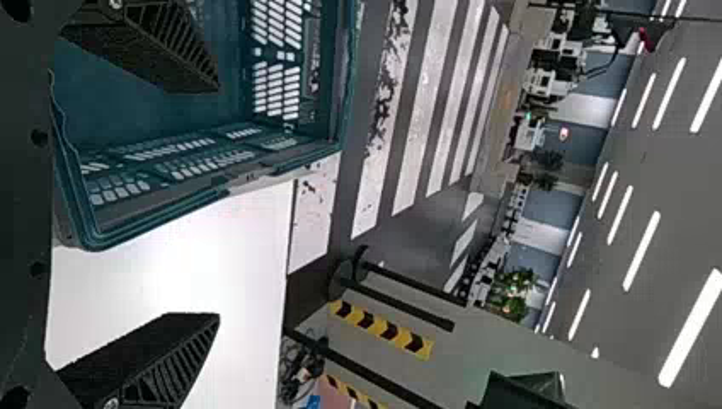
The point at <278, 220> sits 0.6m from the camera.
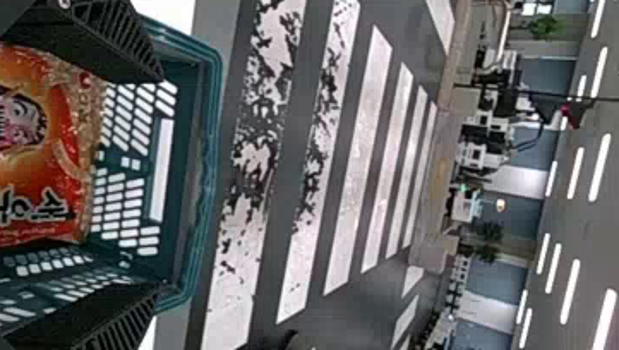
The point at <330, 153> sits 2.7m from the camera.
